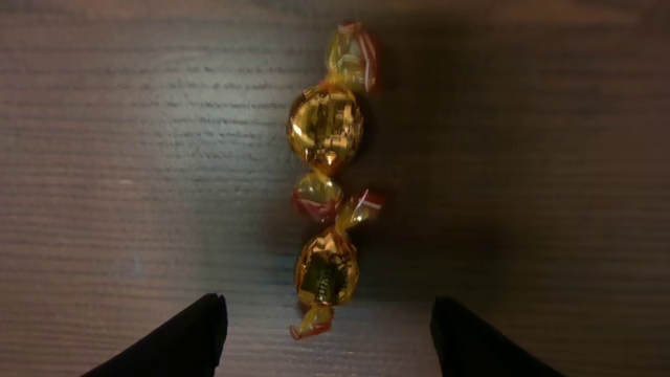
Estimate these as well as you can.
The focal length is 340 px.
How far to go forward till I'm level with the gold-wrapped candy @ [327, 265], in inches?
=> about 0.5 inches
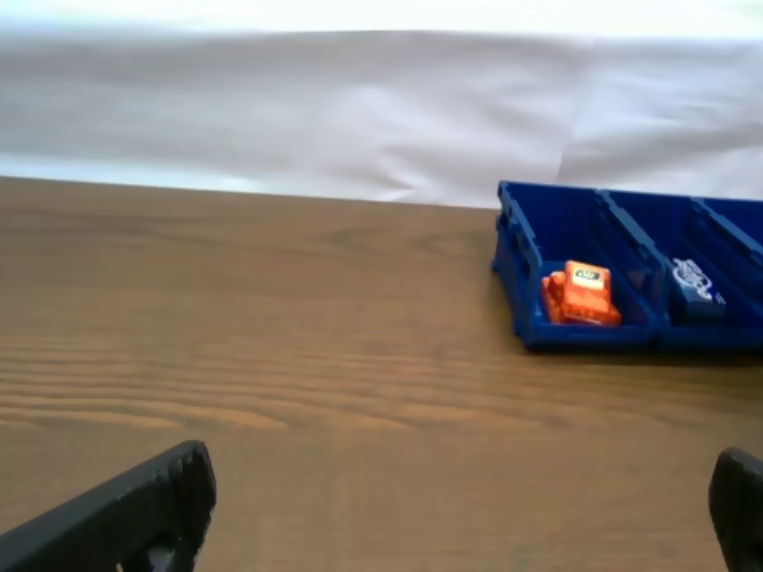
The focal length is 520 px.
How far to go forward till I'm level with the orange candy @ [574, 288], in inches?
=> about 11.4 inches
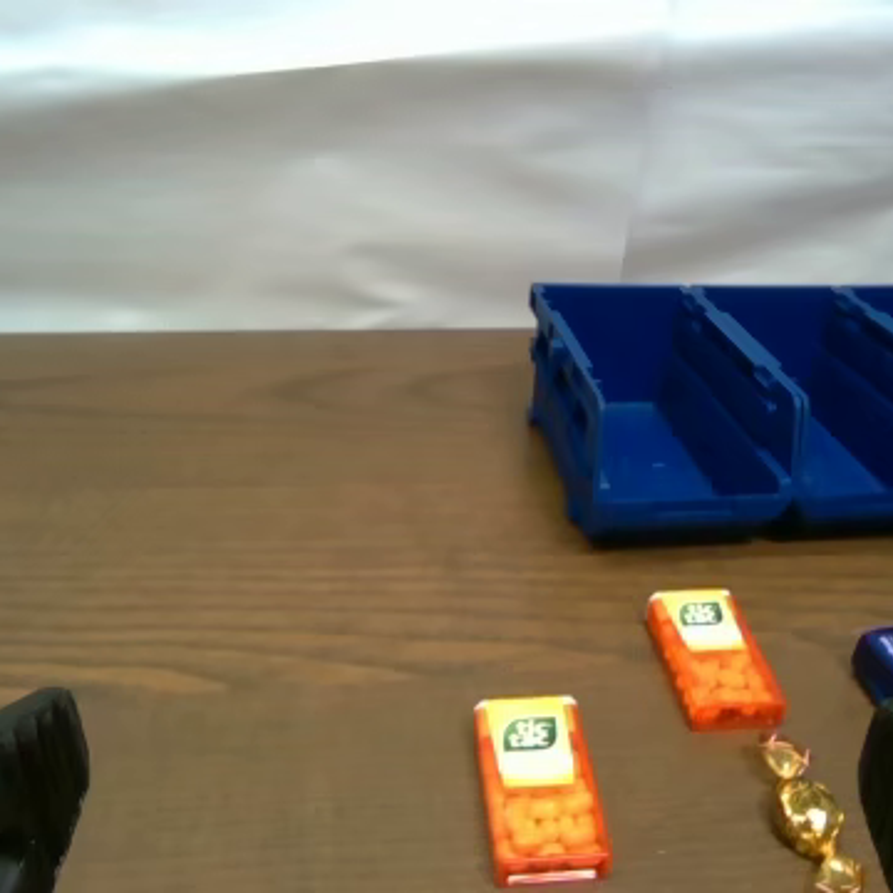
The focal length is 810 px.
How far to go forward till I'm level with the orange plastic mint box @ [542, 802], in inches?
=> about 4.6 inches
